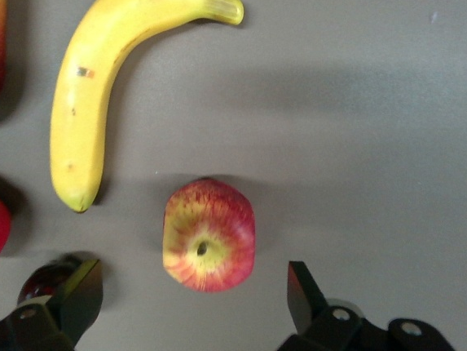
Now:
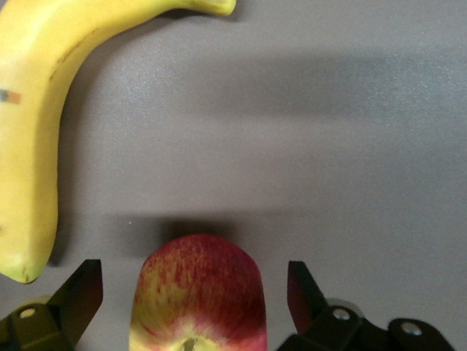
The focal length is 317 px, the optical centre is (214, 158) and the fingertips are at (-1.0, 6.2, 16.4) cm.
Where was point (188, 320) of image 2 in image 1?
[205, 224]
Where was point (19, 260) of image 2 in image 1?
[79, 191]
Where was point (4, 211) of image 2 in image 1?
[74, 154]
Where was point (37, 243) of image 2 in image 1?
[93, 180]
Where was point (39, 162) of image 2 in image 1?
[100, 121]
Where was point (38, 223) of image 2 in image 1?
[95, 165]
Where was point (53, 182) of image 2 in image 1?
[104, 138]
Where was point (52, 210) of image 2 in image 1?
[102, 158]
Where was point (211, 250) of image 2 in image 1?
[219, 187]
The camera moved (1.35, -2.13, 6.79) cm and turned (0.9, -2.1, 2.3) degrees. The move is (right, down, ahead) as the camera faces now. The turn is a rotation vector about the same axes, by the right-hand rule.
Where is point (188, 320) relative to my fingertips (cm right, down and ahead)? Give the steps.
In image 1: (205, 224)
Lens distortion: small
With the camera's turn undone = (205, 224) rotated by (-0.9, 2.1, -2.3) degrees = (219, 229)
Parallax in y = 229 - 320 = -91 px
Pixels from centre = 229 - 158 = 71 px
Depth = (focal length * move down - pixels from centre * move ahead) / parallax = (317 * (-2.13) - 71 * 6.79) / (-91) = (-675.21 - 482.09) / (-91) = -1157.3 / (-91) = 12.7 cm
Right of the camera = (x - centre x) * depth / focal length = (188 - 214) * 12.7 / 317 = -1.0 cm
Down from the camera = (y - centre y) * depth / focal length = (320 - 158) * 12.7 / 317 = 6.5 cm
From the fingertips = (right, down, depth) - fingertips = (-1.0, 6.5, 12.7) - (-1.0, 6.2, 16.4) = (0.0, 0.3, -3.7) cm
Between the fingers? maybe
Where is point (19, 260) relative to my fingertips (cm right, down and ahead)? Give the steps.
In image 1: (79, 191)
Lens distortion: small
With the camera's turn undone = (79, 191) rotated by (-0.9, 2.1, -2.3) degrees = (94, 201)
Parallax in x = 94 - 19 = 75 px
Pixels from centre = 94 - 214 = -120 px
Depth = (focal length * move right - pixels from centre * move ahead) / parallax = (317 * 1.35 - (-120) * 6.79) / 75 = (427.95 - (-814.8)) / 75 = 1242.75 / 75 = 16.6 cm
Right of the camera: about -10.4 cm
Down from the camera: about 5.4 cm
From the fingertips = (right, down, depth) - fingertips = (-10.4, 5.4, 16.6) - (-1.0, 6.2, 16.4) = (-9.4, -0.8, 0.2) cm
Between the fingers? no
